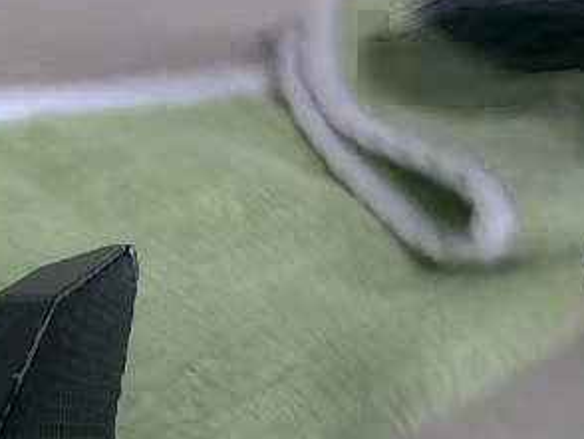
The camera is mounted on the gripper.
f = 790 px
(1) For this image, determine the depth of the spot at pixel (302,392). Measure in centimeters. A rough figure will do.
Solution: 15 cm
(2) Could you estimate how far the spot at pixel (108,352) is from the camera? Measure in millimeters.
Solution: 95 mm
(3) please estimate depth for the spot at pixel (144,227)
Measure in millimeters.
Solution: 162 mm
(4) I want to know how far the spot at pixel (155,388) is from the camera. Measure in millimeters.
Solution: 140 mm
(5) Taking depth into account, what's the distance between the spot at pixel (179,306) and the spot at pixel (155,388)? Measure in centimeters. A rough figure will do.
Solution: 2 cm
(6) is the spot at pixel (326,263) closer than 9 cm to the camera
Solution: no
